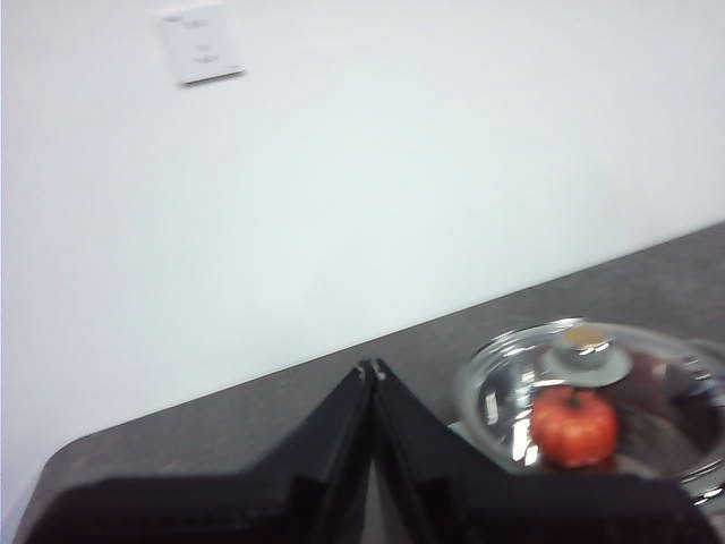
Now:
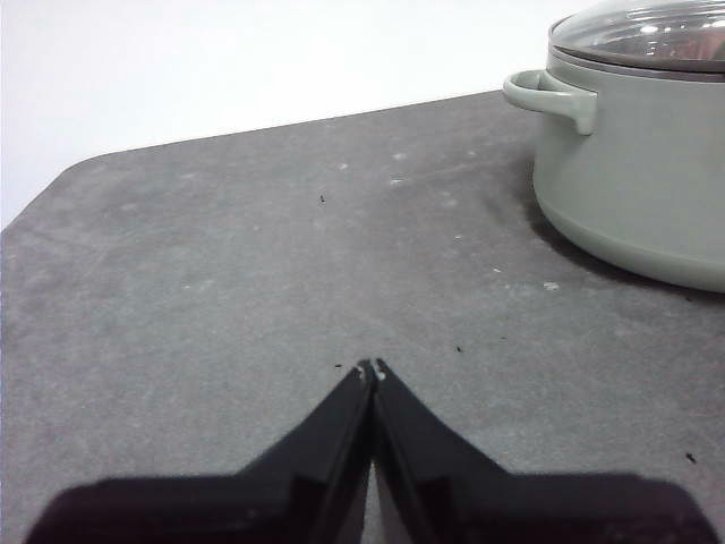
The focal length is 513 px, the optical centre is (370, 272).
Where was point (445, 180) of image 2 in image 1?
hidden
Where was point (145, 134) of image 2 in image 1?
[118, 416]
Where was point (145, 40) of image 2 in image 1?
[117, 343]
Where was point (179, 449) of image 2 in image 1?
out of view
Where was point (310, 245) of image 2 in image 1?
out of view
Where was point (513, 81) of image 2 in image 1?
hidden
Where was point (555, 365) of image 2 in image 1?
out of view
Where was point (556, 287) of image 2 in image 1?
out of view
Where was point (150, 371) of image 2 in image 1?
out of view
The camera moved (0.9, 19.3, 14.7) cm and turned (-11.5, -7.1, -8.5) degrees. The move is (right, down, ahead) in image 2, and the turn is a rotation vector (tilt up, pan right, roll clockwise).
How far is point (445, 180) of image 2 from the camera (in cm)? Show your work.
Match in image 1: hidden, so can't triangulate
Depth ≈ 51.2 cm
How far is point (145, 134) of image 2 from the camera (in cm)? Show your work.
Match in image 1: (118, 416)
Lens distortion: small
With the camera's turn undone = (118, 416) rotated by (11.5, 7.1, 8.5) degrees = (189, 274)
Shift in y = 274 - 134 = 140 px
Pixels from centre = 274 - 272 = 2 px
Depth = (focal length · move down - pixels from centre · move ahead) / shift = (513 · 19.3 - 2 · 14.7) / 140 = (9900.9 - 29.4) / 140 = 9871.5 / 140 = 70.5 cm
